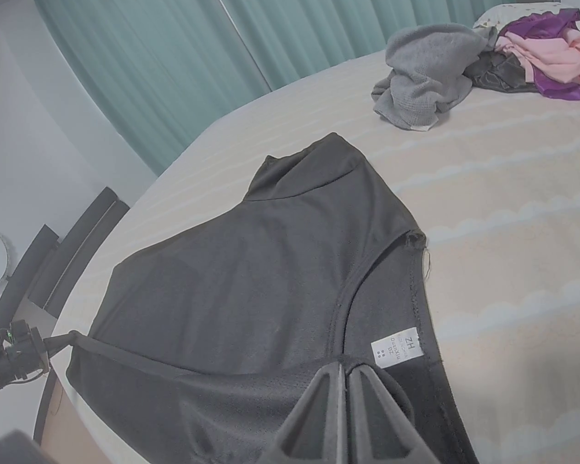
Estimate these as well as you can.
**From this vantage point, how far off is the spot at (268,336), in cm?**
18.1 cm.

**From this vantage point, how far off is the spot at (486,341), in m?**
0.101 m.

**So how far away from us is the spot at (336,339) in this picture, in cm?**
15.3 cm.

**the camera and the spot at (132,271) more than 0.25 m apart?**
Yes.

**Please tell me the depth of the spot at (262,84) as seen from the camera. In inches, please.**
58.7 in.

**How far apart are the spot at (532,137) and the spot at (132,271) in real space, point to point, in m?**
0.657 m.

